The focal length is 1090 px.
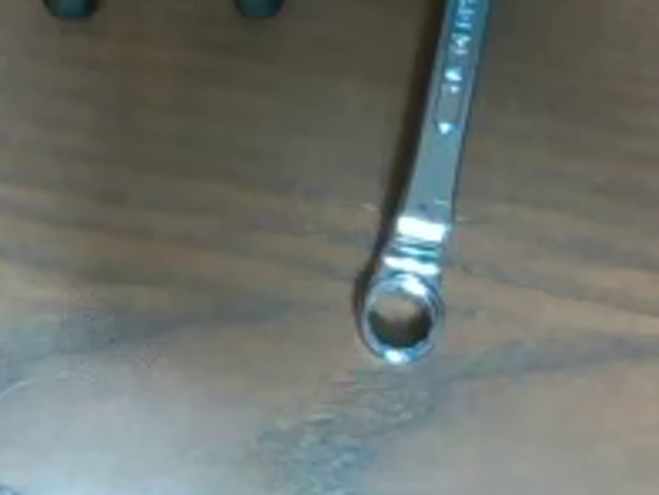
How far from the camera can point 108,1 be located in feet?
0.788

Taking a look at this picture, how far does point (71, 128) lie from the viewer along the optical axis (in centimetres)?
23.9

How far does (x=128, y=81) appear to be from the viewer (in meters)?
0.240

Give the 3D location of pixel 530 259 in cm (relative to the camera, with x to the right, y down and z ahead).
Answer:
(4.6, 0.3, 24.6)

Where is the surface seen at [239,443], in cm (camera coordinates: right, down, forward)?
(-1.9, 4.3, 24.0)

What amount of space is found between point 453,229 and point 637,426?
6.2cm

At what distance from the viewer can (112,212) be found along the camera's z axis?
23.9cm

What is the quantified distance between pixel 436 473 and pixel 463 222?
0.057m

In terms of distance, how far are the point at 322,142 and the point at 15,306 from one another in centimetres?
7.5

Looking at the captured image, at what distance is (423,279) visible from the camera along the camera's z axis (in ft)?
0.779

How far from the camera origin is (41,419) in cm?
23.7

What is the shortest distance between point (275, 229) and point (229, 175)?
16 millimetres

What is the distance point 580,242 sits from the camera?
0.809 ft

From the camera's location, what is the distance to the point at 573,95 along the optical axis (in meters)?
0.247

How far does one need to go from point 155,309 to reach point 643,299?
0.363ft

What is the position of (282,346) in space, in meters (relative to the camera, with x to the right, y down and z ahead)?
(-0.010, 0.022, 0.241)

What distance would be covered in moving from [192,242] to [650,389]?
0.109m

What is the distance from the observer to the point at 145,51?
0.240 meters
